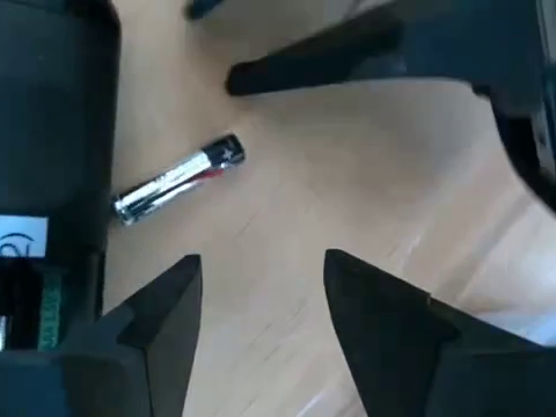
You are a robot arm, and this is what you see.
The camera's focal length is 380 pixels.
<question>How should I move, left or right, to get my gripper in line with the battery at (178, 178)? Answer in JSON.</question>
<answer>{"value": "left"}</answer>
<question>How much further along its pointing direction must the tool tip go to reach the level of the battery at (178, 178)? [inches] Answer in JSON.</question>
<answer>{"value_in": 0.7}</answer>
